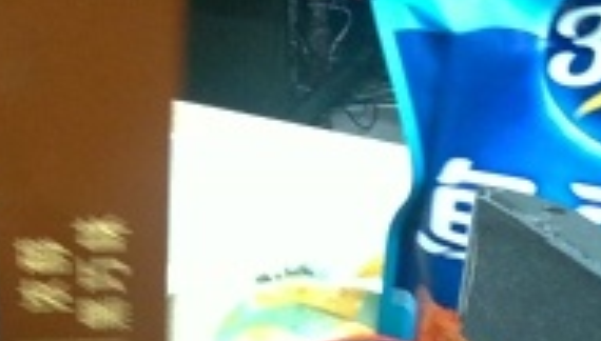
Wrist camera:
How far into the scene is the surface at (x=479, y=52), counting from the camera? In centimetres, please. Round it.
~24 cm.

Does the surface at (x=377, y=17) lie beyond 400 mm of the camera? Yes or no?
No.

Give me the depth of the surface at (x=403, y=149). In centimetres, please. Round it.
~61 cm.

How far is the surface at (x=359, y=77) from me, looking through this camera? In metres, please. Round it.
~2.15 m.

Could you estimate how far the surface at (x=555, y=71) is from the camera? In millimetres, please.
~236 mm.

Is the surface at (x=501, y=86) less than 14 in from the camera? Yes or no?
Yes.

